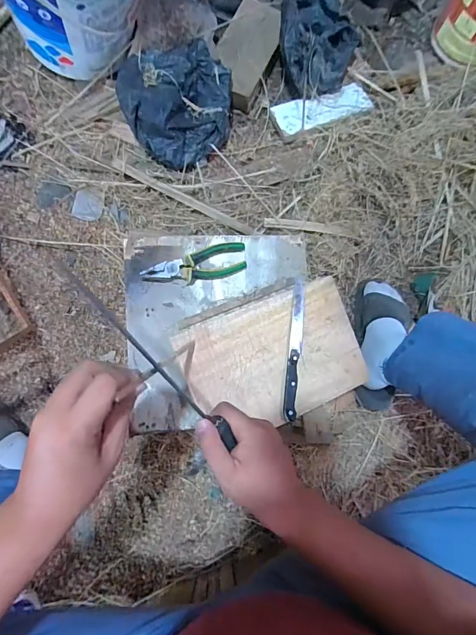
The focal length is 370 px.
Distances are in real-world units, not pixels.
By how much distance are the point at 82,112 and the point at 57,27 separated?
0.566ft

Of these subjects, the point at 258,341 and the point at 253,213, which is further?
the point at 253,213

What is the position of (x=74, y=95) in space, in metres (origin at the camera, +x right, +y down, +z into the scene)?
(-0.377, -0.513, 0.850)

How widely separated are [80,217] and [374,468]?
82.3 cm

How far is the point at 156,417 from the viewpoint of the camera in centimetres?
58.2

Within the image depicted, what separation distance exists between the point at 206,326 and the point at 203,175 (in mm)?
433

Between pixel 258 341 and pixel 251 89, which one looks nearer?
pixel 258 341

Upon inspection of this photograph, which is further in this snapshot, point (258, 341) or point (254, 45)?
point (254, 45)

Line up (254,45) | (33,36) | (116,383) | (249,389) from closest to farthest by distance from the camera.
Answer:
(116,383)
(249,389)
(33,36)
(254,45)

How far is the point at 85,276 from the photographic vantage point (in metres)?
0.811

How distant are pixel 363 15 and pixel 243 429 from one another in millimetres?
1027

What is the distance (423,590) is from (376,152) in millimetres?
791

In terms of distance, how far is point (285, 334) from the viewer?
1.970 ft

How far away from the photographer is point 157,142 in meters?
0.777

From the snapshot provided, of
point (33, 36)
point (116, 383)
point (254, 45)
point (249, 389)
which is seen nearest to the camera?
point (116, 383)

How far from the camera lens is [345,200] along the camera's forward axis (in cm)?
83.9

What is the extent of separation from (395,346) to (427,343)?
7.1 centimetres

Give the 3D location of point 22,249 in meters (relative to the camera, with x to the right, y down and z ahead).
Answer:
(-0.463, -0.147, 0.792)

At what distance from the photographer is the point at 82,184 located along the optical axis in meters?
0.789

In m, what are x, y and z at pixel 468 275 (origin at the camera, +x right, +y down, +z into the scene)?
(0.500, -0.092, 0.822)

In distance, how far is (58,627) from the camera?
39.9 centimetres

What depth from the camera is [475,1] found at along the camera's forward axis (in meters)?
0.776

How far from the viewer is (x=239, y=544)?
72.9 cm
